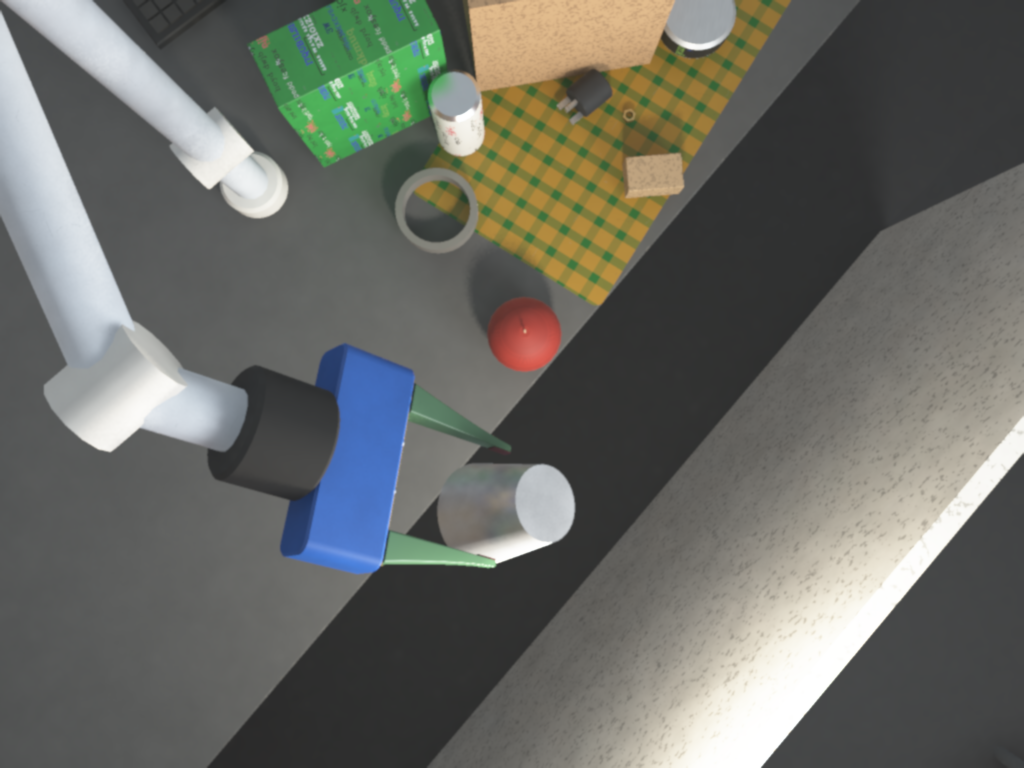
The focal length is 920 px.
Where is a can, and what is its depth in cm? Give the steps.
Position in the image: (457, 112)
Edge pixels: (432, 115), (481, 110)
Apparent size = √((481 - 432)² + (115 - 110)²) = 49 px
True size ≈ 5.0 cm
Depth = focal length × true size / apparent size = 920 × 5.0 / 49 = 93.9 cm
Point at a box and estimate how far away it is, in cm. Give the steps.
Position in the image: (652, 175)
Edge pixels: (623, 178), (682, 173)
Apparent size = √((682 - 623)² + (178 - 173)²) = 59 px
True size ≈ 6.5 cm
Depth = focal length × true size / apparent size = 920 × 6.5 / 59 = 101.4 cm
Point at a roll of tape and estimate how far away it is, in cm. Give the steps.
Position in the image: (421, 180)
Edge pixels: (436, 168), (436, 252)
Apparent size = 252 - 168 = 84 px
True size ≈ 9.4 cm
Depth = focal length × true size / apparent size = 920 × 9.4 / 84 = 103.0 cm
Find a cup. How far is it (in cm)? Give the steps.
Position in the image: (504, 508)
Edge pixels: (437, 512), (573, 514)
Apparent size = √((573 - 437)² + (514 - 512)²) = 136 px
True size ≈ 10.3 cm
Depth = focal length × true size / apparent size = 920 × 10.3 / 136 = 69.7 cm
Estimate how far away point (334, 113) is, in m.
0.921
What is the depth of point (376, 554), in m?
0.594
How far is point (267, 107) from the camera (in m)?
1.060
